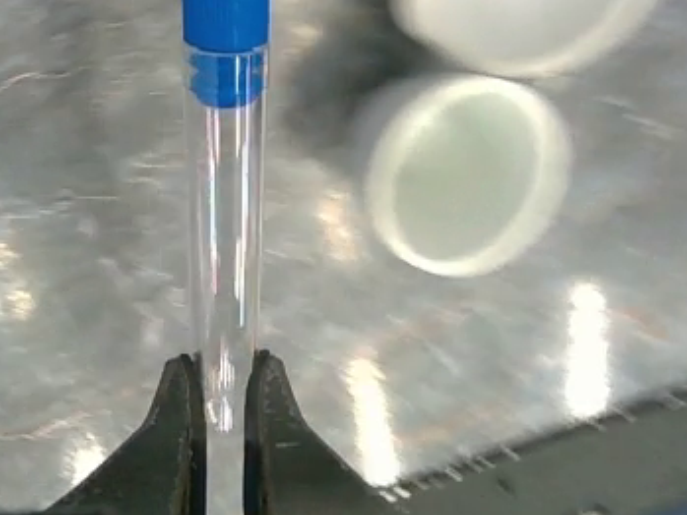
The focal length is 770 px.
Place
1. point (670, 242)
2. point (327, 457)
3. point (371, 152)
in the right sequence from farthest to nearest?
point (670, 242) → point (371, 152) → point (327, 457)

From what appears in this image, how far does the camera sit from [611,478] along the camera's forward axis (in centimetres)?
29.7

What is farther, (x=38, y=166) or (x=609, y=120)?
(x=609, y=120)

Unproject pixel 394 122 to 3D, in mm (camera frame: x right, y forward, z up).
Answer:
(10, 167, 28)

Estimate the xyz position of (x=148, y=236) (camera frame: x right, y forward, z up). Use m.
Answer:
(-0.051, 0.196, 0.005)

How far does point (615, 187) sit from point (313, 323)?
98 mm

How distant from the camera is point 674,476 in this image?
0.31m

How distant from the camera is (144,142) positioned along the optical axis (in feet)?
0.61

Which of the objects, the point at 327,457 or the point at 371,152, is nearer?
the point at 327,457

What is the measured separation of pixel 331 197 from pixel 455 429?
3.89 inches

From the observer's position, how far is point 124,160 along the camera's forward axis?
0.19 meters

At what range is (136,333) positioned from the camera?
0.679 ft

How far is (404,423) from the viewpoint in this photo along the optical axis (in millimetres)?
254

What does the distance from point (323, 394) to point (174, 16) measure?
120 millimetres

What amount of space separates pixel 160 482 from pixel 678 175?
0.682 feet

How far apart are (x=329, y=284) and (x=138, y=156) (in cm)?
6.6

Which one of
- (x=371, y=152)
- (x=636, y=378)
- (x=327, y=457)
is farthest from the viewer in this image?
(x=636, y=378)

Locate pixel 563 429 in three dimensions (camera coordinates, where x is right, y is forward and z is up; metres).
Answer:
(0.076, 0.279, -0.060)

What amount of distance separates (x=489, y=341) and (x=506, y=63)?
96 mm

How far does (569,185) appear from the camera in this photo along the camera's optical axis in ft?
0.77

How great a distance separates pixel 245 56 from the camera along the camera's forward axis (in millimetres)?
109

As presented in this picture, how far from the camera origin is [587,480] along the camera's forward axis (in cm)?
29.3

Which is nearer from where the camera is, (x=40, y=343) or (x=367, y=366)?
(x=40, y=343)
